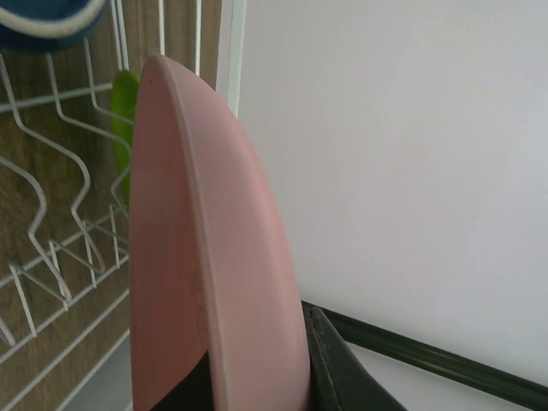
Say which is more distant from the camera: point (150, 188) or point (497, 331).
Point (497, 331) is the more distant one.

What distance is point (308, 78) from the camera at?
I'd estimate 440mm.

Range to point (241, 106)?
Roughly 484mm from the viewpoint.

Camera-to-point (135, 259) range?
It's roughly 198mm from the lens.

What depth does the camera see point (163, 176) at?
I'd say 178mm.

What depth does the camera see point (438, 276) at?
I'd say 492mm.

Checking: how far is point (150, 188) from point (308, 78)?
About 320mm.

